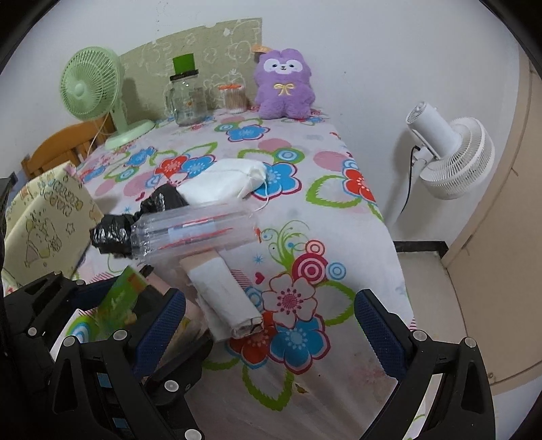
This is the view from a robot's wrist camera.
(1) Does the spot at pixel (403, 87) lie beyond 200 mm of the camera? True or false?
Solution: True.
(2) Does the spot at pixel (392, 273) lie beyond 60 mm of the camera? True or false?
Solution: True.
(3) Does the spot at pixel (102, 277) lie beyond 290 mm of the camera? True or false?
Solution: False.
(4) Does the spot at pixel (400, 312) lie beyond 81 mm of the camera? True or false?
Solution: True.
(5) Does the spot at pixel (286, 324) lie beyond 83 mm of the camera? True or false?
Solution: True.
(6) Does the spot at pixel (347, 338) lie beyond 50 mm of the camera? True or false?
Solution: True.
